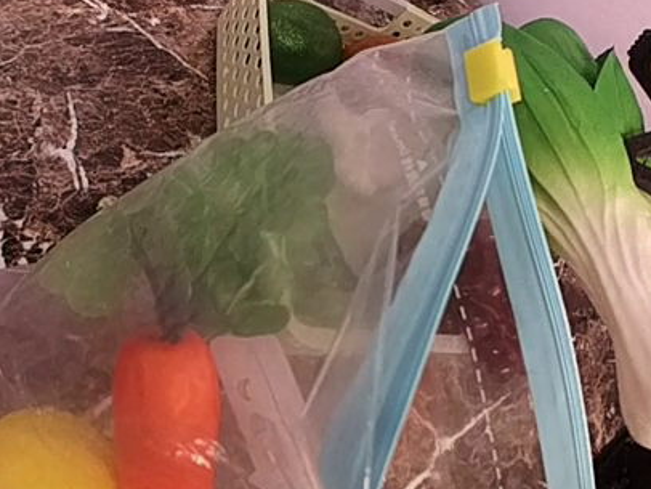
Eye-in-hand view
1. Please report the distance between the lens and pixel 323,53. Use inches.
15.6
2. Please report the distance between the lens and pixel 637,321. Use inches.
7.2
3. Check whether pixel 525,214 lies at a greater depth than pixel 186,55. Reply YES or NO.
NO
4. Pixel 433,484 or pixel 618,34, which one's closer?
pixel 433,484
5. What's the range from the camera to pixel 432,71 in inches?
5.1
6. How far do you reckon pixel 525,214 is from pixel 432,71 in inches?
1.7
